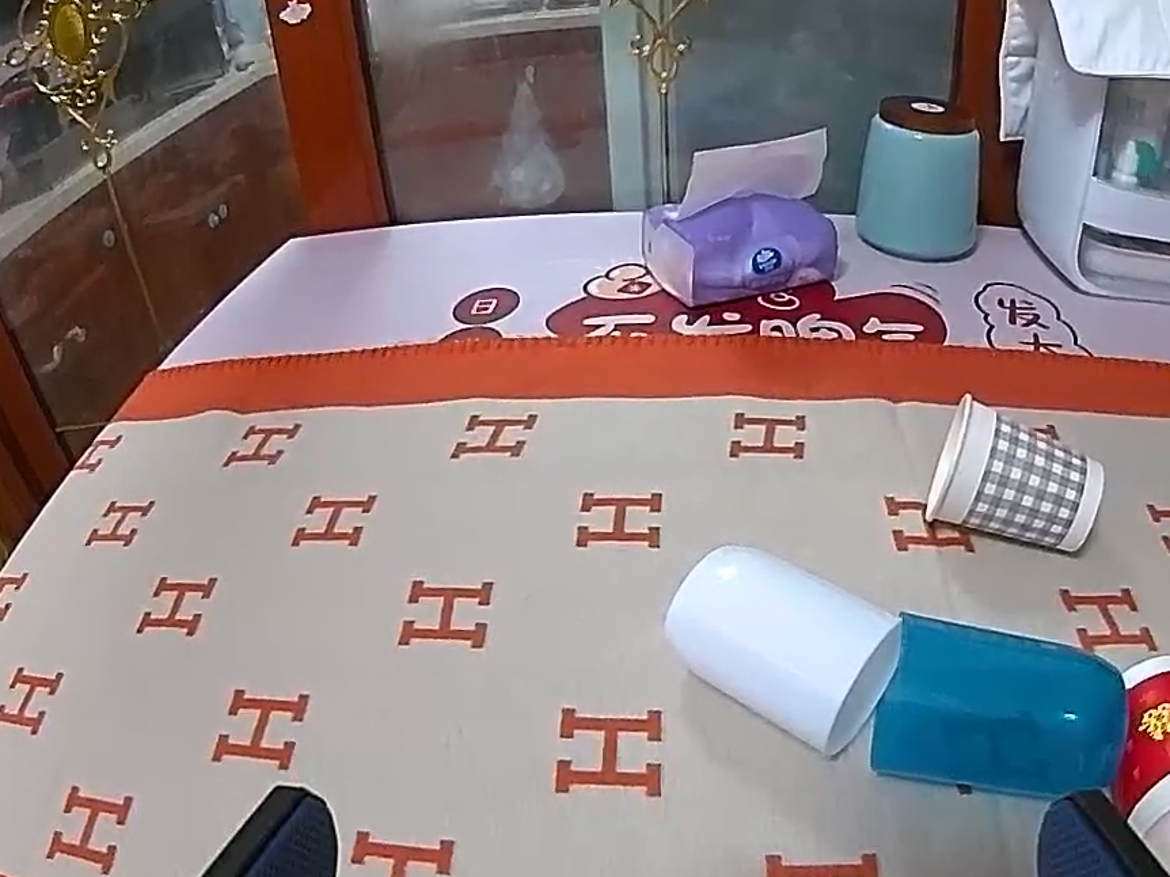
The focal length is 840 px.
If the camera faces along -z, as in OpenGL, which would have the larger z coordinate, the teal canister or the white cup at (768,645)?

The white cup.

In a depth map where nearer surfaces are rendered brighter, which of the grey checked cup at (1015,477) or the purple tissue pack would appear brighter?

The grey checked cup.

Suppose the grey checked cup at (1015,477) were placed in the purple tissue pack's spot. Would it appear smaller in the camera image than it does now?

Yes.

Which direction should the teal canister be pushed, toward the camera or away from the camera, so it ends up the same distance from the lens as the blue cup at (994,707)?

Toward the camera.

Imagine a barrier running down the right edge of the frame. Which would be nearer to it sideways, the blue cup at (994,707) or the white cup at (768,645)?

The blue cup.

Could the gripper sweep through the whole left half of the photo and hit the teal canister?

No.

